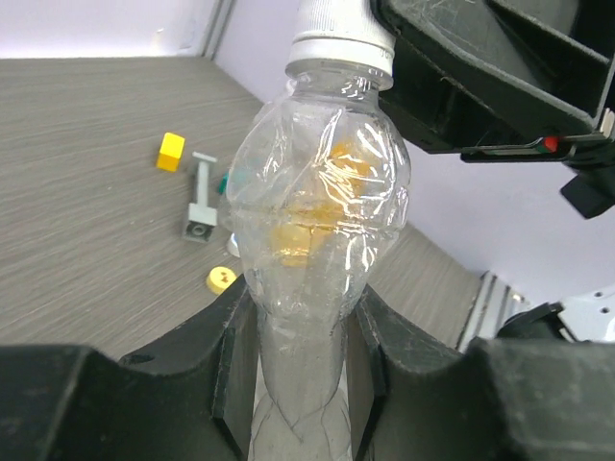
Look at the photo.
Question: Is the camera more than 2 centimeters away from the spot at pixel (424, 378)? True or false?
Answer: True

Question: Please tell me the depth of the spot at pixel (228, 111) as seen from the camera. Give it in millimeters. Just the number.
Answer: 743

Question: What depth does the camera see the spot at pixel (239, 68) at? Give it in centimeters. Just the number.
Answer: 87.3

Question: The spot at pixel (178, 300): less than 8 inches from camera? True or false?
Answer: False

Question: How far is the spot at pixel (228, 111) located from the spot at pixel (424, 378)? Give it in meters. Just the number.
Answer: 0.748

